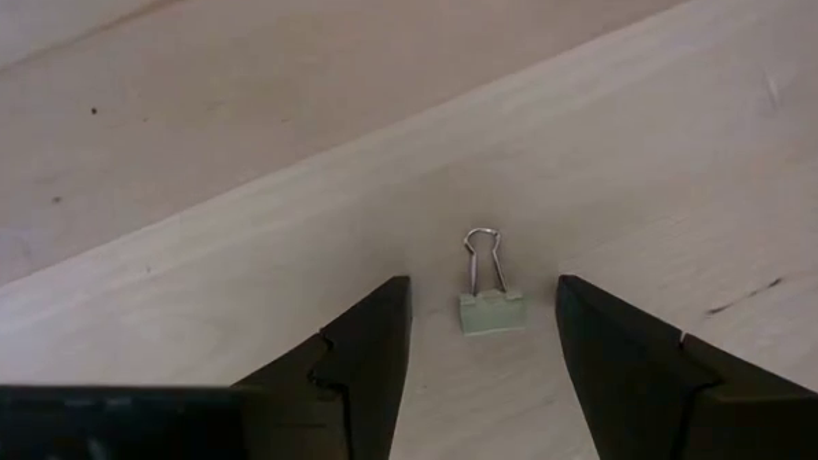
Query: What horizontal-and-vertical displacement aligns the gripper with the pale green binder clip at column 489, row 302?
Result: That's 0.5 cm right and 0.4 cm down.
